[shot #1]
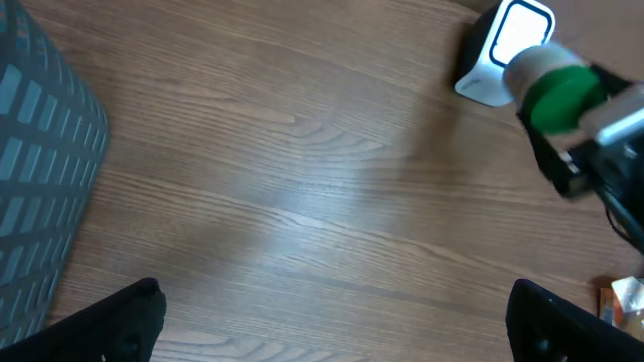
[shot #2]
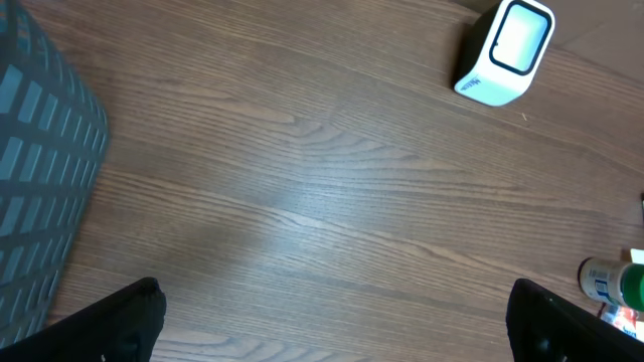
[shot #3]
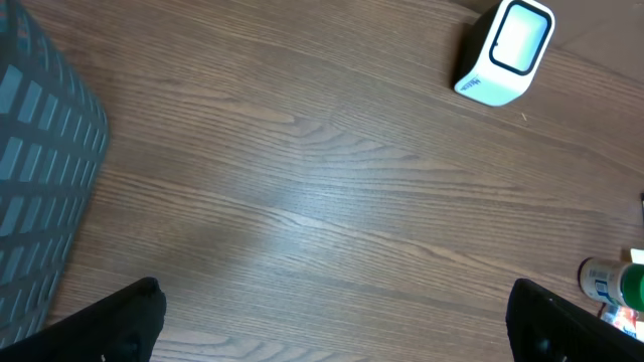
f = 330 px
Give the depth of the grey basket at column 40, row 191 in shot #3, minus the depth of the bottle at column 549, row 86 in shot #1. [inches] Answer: -2.4 inches
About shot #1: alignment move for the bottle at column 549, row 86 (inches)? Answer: 8.2 inches to the right / 0.8 inches up
